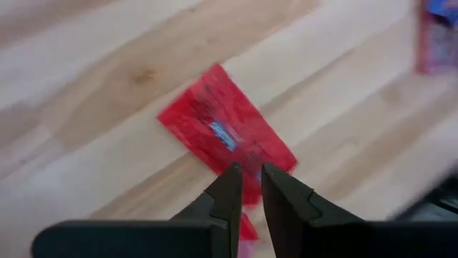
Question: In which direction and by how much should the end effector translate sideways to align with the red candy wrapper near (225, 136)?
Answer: 1.5 cm to the left

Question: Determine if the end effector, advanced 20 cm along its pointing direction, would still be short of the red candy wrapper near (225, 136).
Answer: nope

